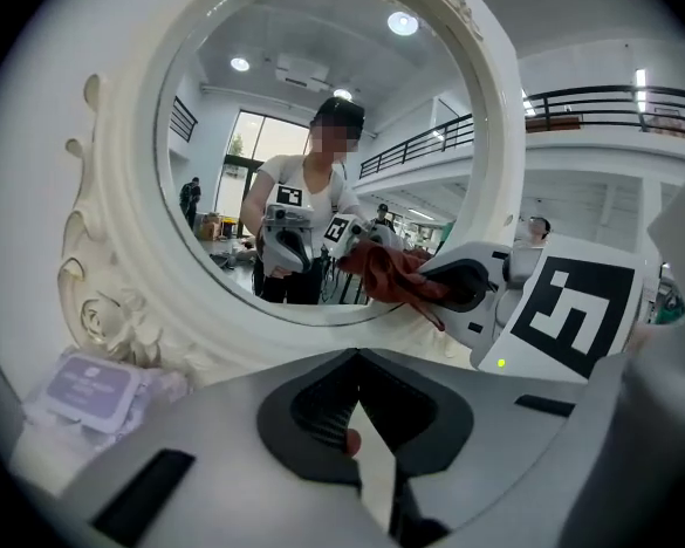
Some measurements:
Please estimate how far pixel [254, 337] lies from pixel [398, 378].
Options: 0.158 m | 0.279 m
0.158 m
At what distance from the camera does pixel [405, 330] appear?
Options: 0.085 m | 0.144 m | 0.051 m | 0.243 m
0.243 m
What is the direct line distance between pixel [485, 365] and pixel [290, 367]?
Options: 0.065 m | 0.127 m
0.127 m
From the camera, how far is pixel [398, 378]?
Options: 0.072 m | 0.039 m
0.072 m
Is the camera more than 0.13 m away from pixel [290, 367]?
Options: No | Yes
No
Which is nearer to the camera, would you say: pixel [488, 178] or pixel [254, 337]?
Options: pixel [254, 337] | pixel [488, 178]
pixel [254, 337]
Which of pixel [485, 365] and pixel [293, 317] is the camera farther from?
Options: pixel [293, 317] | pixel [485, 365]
pixel [293, 317]
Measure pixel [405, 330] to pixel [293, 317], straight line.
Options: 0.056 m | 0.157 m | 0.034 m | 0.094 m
0.157 m
